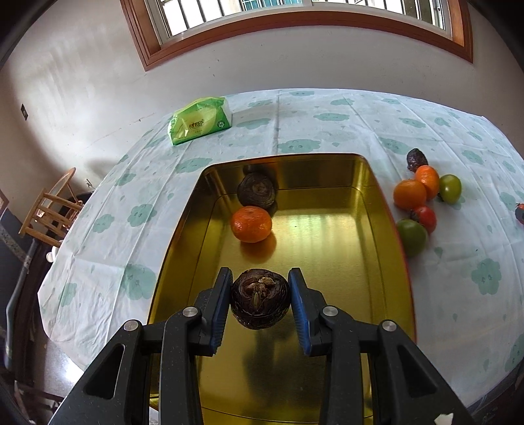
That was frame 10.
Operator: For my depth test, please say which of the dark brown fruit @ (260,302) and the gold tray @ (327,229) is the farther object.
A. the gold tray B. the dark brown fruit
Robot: A. the gold tray
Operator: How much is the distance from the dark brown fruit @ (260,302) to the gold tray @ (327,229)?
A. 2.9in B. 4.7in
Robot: B. 4.7in
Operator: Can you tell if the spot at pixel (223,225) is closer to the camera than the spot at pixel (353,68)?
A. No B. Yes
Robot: B. Yes
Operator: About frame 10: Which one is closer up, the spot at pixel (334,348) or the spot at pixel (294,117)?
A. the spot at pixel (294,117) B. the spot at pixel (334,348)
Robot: B. the spot at pixel (334,348)
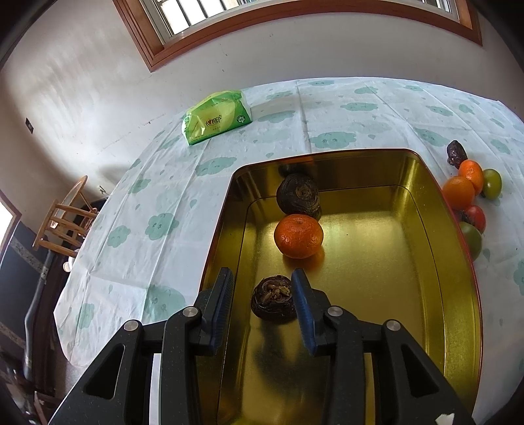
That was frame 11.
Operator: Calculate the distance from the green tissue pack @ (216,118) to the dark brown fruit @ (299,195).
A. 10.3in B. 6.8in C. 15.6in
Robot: A. 10.3in
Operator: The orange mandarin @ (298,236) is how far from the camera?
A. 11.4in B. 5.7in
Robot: B. 5.7in
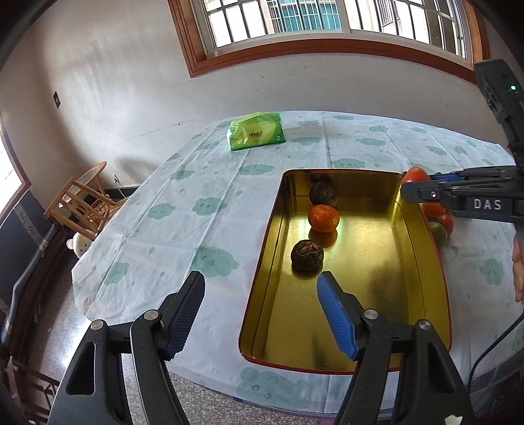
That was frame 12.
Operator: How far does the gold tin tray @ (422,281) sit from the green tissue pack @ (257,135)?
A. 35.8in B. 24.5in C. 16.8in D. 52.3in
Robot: C. 16.8in
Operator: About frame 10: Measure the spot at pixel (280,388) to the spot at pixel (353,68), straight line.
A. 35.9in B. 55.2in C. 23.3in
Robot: A. 35.9in
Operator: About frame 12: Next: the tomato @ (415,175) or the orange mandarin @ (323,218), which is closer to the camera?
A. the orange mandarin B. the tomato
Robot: B. the tomato
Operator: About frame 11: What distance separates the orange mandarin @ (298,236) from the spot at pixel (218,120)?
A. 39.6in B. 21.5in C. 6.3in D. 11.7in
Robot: D. 11.7in
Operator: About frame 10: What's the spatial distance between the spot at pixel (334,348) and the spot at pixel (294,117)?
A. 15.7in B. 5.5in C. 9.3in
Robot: A. 15.7in
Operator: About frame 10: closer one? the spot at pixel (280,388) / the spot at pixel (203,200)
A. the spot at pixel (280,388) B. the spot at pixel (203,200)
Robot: A. the spot at pixel (280,388)
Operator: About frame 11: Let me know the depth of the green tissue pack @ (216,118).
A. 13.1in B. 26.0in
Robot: A. 13.1in
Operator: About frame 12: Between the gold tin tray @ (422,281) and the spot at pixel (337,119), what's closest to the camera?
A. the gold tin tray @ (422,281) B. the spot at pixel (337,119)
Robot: A. the gold tin tray @ (422,281)
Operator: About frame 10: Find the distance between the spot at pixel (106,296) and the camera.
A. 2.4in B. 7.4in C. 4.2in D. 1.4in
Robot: B. 7.4in
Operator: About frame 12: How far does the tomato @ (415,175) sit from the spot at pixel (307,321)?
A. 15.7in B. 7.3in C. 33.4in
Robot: B. 7.3in
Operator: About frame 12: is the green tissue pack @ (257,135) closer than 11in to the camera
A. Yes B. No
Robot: B. No
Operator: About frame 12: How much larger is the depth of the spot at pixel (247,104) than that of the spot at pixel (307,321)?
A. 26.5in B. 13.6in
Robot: A. 26.5in
